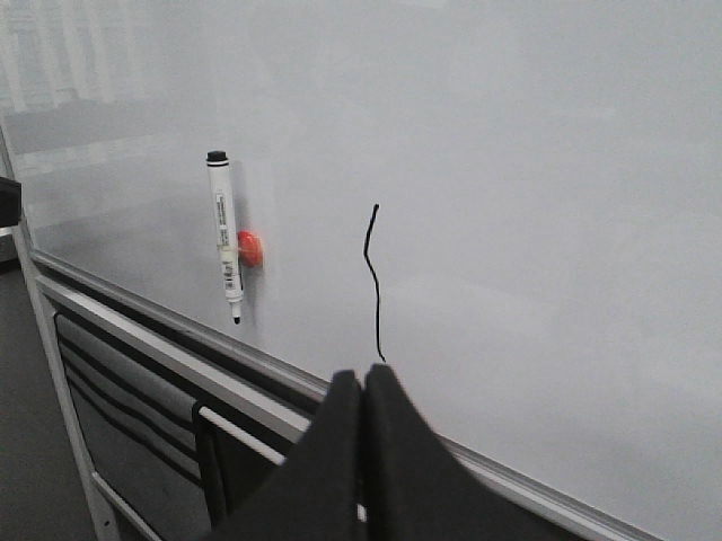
Prompt: What's the camera depth reading for the point at [146, 294]? Use centimeters.
Response: 59cm

Prompt: Could you check which is nearer to the camera, the point at [261, 280] or the point at [500, 431]?
Response: The point at [500, 431]

Prompt: which of the point at [195, 166] and the point at [329, 35] does the camera see from farther away
Response: The point at [195, 166]

Prompt: what depth is the point at [208, 136] at
Use centimeters.
Response: 43cm

